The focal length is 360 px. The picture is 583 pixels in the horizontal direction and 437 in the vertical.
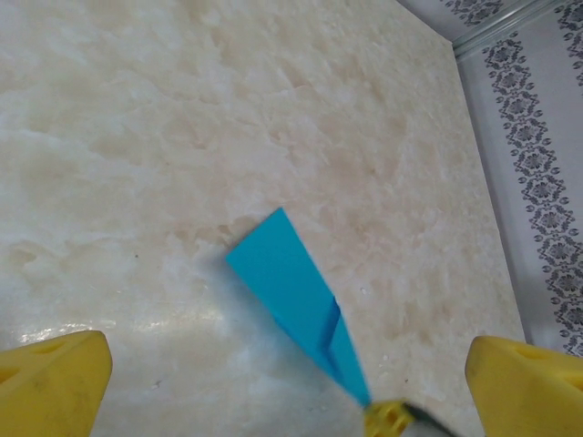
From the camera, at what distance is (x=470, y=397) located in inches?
18.61

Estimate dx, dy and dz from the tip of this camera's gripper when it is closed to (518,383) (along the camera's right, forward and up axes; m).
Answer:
(0.049, -0.018, 0.000)

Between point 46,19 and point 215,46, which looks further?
point 215,46

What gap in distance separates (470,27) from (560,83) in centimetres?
21.4

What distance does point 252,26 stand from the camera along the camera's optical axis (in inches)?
14.43

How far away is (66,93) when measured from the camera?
233 mm

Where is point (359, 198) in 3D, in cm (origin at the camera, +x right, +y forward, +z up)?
(8.5, 41.5, 2.6)

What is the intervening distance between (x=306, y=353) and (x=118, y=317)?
16.0 cm

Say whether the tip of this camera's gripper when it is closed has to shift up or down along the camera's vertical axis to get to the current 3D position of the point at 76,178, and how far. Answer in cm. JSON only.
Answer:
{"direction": "up", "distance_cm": 6.1}

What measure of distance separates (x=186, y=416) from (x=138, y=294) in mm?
86

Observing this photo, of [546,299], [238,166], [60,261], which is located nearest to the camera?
[60,261]

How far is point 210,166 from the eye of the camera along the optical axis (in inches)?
11.55

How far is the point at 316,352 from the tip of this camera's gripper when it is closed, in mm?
231

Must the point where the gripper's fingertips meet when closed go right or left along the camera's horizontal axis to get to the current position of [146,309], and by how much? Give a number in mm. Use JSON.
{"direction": "left", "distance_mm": 92}

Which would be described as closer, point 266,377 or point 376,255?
point 266,377

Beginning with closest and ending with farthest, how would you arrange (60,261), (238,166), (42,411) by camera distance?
1. (42,411)
2. (60,261)
3. (238,166)

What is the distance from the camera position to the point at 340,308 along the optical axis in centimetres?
34.7

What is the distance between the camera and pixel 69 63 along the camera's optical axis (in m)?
0.239

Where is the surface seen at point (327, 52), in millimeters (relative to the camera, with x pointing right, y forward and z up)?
(52, 446, 211)

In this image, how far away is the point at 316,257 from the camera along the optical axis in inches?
13.65

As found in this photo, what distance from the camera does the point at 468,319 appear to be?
1.705 ft

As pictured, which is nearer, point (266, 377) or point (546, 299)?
point (266, 377)

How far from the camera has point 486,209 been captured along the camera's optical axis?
670 millimetres

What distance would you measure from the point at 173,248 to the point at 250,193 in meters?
0.088

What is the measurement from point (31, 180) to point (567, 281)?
81.4 centimetres

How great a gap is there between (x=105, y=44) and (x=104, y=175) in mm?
102

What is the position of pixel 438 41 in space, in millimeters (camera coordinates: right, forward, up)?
(312, 724, 368)
